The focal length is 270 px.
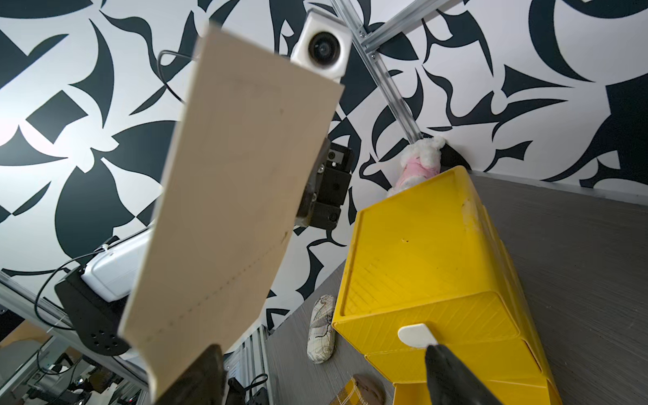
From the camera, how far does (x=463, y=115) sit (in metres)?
0.65

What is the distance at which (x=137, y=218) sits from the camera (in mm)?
702

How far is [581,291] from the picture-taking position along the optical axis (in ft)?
1.26

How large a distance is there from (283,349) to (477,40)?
782 mm

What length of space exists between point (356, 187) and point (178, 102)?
52.5cm

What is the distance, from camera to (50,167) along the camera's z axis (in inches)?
24.67

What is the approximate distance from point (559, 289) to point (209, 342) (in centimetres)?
50.1

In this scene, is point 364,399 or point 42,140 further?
point 42,140

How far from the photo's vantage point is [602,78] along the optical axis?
1.255 feet

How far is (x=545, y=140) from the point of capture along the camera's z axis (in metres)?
0.52

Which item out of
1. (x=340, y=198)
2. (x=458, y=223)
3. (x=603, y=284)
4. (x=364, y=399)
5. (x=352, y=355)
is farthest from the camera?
(x=352, y=355)

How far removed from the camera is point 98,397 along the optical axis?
1.08 meters

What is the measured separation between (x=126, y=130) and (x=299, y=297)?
630 millimetres

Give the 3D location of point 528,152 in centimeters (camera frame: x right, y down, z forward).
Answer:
(43.6, -9.8, 56.7)

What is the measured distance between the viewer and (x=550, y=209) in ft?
1.65

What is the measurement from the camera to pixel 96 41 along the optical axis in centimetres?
60.3

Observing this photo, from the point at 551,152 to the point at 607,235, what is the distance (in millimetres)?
178

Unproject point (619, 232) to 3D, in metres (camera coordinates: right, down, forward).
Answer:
(0.453, 0.042, 0.404)

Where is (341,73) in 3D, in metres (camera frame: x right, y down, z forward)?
(0.012, -0.083, 0.188)

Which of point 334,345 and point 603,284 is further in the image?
point 334,345

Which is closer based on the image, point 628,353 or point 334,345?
point 628,353

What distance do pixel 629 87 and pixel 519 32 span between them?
16.7 cm

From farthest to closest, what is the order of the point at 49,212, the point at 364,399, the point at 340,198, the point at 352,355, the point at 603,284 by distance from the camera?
the point at 49,212 → the point at 352,355 → the point at 364,399 → the point at 603,284 → the point at 340,198
